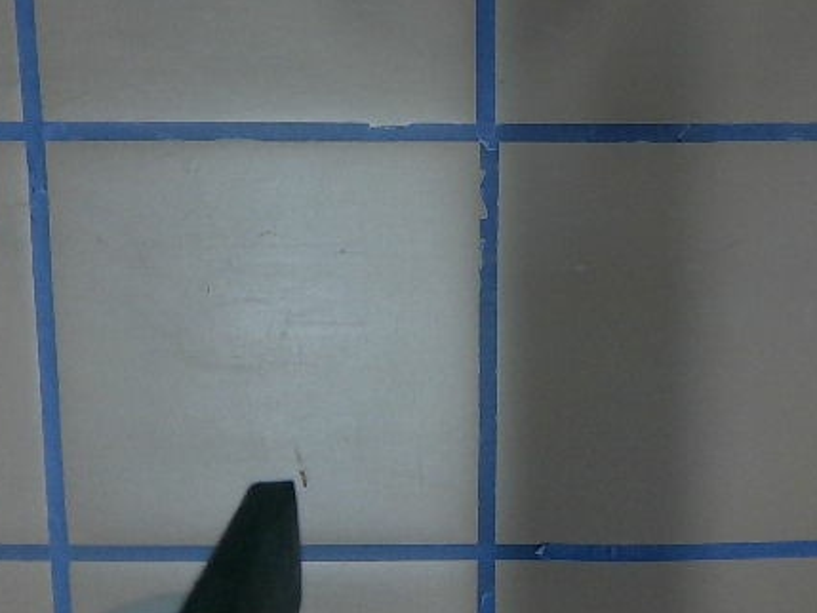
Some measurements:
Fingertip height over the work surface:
31.8 cm
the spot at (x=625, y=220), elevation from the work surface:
0.0 cm
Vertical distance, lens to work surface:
46.9 cm
